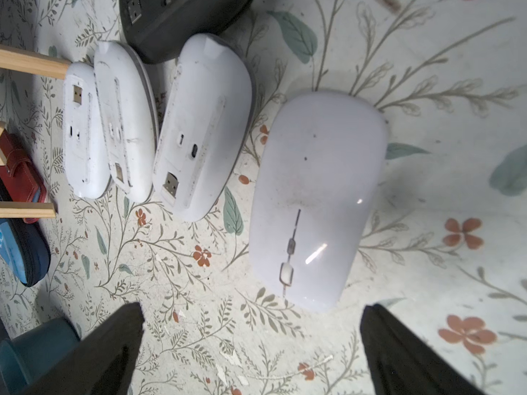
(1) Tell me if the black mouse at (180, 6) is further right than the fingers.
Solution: No.
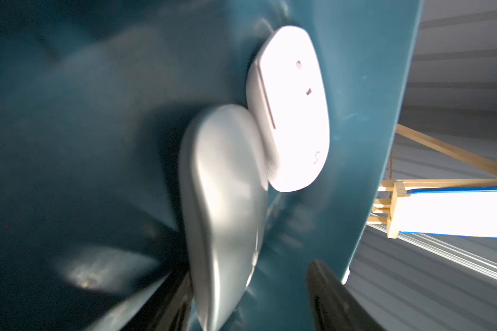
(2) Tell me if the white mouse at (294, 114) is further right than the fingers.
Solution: Yes.
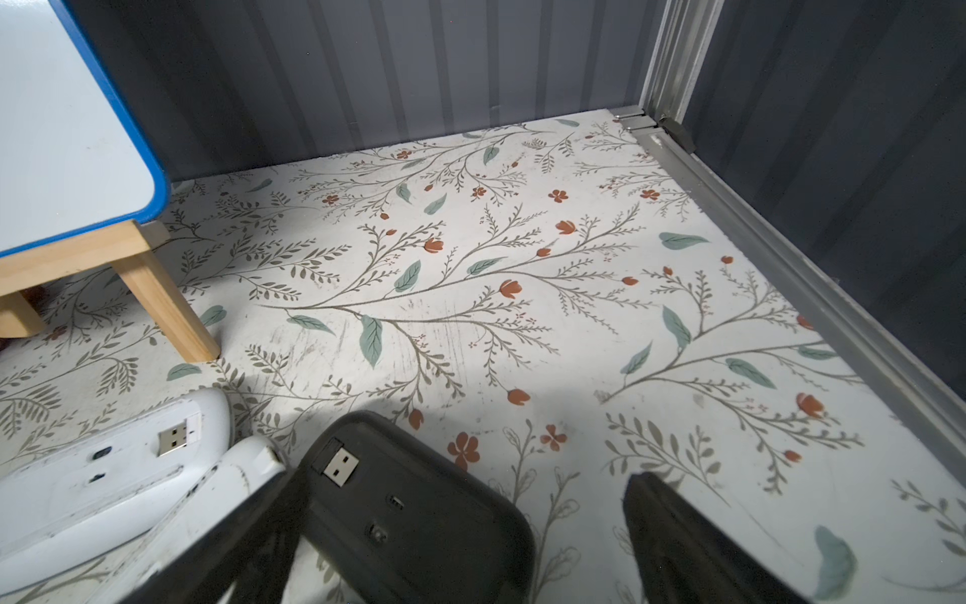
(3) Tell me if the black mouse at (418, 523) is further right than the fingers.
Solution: No.
